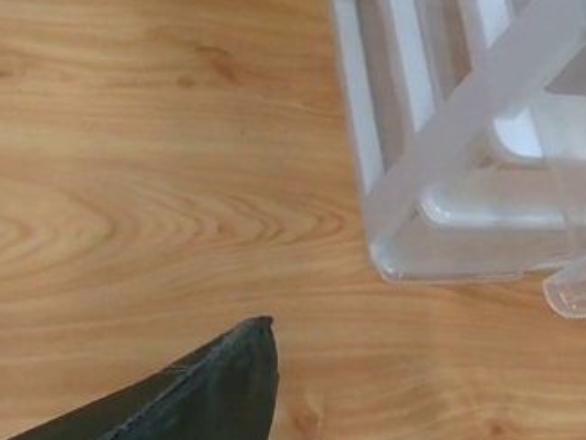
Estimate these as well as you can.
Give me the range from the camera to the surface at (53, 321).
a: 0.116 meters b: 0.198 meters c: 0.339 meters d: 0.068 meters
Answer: c
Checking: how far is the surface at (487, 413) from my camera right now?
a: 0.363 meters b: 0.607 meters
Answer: a
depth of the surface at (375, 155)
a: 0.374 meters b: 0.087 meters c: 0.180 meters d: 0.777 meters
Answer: a
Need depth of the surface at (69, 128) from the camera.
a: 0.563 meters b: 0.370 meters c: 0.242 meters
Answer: b
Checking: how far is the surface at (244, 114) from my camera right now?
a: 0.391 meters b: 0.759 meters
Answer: a
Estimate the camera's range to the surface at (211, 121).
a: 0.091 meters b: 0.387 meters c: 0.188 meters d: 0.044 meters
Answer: b
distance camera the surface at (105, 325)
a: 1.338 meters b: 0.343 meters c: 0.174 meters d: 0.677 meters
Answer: b
